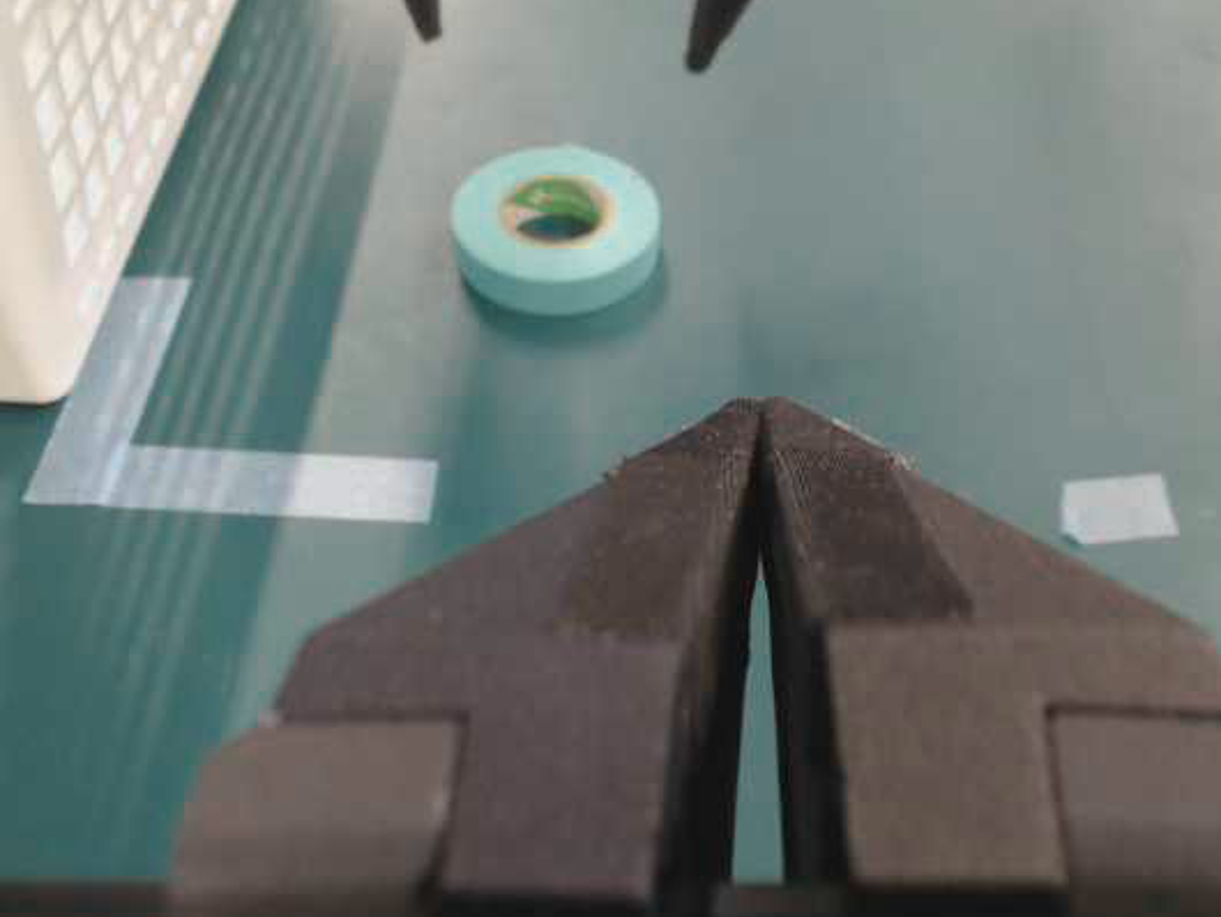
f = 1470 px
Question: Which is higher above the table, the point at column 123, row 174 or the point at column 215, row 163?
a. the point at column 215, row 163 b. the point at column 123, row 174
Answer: b

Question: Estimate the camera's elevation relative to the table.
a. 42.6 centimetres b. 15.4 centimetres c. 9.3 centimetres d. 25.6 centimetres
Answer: d

